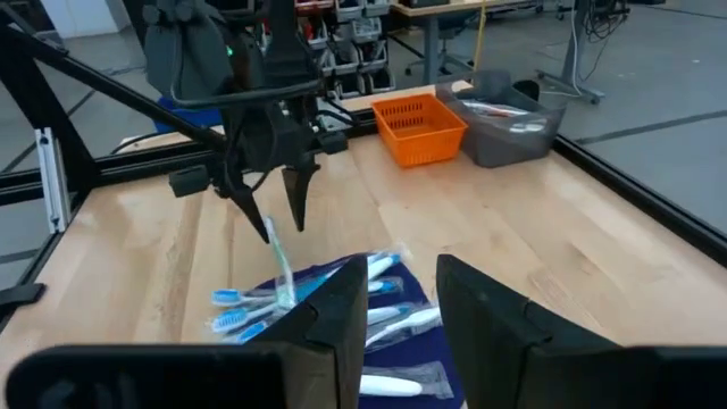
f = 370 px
**Question:** Could you estimate how far the point at (548, 80) is from the camera, in m?
**Answer:** 3.011 m

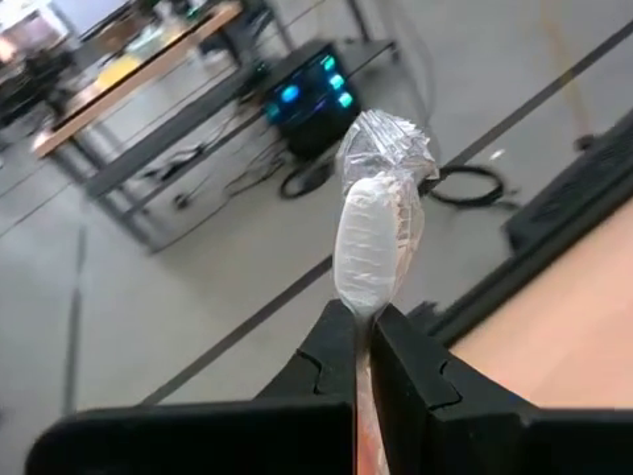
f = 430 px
**Question:** Could you estimate how far the point at (619, 174) is from the camera, in m?
**Answer:** 0.363 m

